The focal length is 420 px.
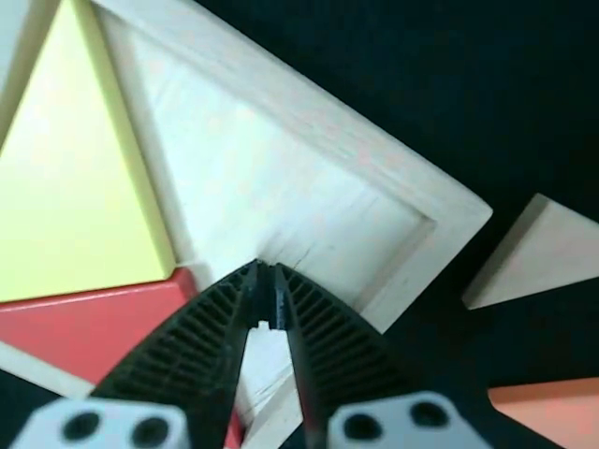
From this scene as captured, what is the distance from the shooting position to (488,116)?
0.106 m

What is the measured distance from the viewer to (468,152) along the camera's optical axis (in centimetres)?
11.0

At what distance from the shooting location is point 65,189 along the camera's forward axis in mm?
115

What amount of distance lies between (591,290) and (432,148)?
6.6 cm

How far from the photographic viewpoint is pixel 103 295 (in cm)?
12.9

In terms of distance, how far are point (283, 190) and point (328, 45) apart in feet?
0.124

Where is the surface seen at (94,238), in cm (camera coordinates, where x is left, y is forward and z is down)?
(5.7, 12.1, 0.6)

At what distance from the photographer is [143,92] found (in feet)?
0.347

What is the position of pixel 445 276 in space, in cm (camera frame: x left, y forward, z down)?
(-4.4, 12.5, 1.7)

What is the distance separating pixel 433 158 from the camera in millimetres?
111

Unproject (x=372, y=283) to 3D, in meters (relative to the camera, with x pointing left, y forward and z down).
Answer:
(-0.023, 0.127, 0.020)

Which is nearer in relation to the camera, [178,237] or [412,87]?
[412,87]

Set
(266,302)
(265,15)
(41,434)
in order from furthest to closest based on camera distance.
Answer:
(266,302) > (265,15) > (41,434)

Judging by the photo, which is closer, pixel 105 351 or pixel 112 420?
pixel 112 420

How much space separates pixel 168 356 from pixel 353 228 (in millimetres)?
59

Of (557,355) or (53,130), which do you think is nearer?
(53,130)

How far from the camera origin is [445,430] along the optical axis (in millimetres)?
73

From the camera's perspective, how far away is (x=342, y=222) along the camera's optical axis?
0.390 ft

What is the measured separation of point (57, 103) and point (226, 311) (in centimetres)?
6.7

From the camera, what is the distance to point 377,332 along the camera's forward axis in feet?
0.326

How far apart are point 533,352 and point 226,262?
0.101 m

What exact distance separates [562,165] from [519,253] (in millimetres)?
25

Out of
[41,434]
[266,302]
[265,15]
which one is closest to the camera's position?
[41,434]
